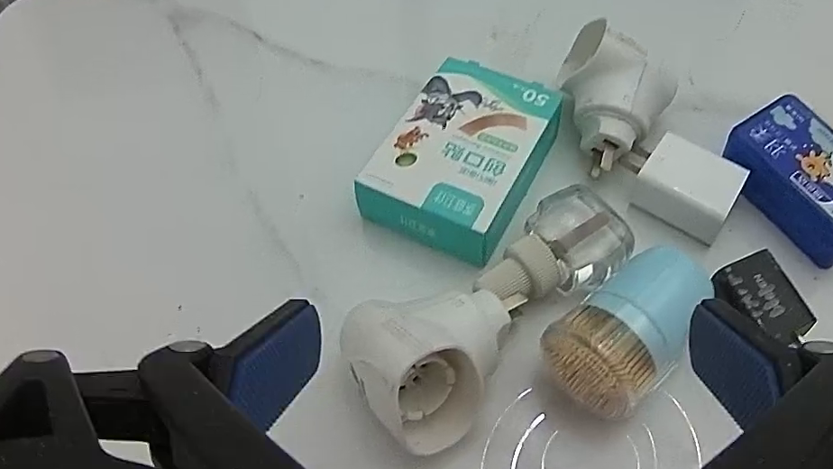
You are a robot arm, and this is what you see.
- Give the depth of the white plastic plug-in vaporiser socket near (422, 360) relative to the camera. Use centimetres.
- 22.7 cm
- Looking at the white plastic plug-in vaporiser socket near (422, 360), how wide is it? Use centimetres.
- 5.3 cm
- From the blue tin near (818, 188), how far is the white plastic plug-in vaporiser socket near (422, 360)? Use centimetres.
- 21.7 cm
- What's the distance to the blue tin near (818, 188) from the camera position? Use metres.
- 0.320 m
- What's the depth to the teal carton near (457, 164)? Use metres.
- 0.320 m
